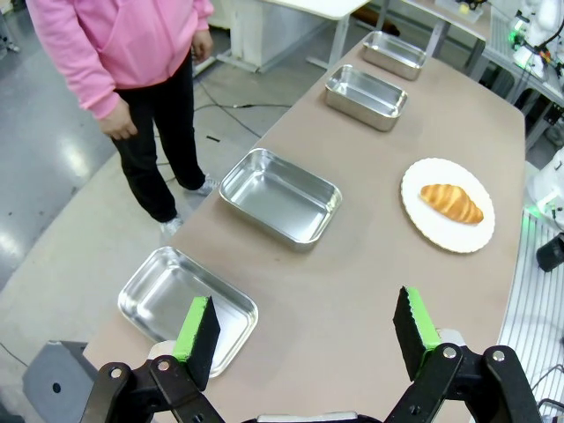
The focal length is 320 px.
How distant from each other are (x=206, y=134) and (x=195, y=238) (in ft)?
4.546

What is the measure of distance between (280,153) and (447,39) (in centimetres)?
335.6

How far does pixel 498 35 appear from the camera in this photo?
1520 mm

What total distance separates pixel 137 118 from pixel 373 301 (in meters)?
0.810

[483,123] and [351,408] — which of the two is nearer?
[351,408]

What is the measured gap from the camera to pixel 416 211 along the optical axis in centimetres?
57.1

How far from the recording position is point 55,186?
1546 mm

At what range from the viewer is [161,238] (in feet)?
4.785

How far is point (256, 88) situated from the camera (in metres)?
1.997

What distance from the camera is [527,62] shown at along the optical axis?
4.077ft

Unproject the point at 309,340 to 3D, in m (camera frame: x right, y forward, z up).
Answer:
(0.042, 0.452, -0.186)

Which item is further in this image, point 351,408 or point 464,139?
point 464,139

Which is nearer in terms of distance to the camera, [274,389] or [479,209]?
[274,389]

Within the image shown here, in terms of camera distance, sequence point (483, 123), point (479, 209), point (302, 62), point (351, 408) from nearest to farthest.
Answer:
1. point (351, 408)
2. point (479, 209)
3. point (483, 123)
4. point (302, 62)

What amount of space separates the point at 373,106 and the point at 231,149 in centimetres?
113.3

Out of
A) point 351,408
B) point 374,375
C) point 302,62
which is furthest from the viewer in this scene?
point 302,62

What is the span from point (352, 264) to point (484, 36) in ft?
5.690

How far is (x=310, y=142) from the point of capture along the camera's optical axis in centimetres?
65.3

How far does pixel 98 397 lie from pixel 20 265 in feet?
6.024

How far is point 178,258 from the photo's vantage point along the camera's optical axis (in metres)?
0.457

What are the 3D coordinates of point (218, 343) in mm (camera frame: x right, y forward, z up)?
(-93, 442, -188)

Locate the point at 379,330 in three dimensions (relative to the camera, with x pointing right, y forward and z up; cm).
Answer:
(15.3, 46.5, -17.9)

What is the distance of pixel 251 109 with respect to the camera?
189.2 cm
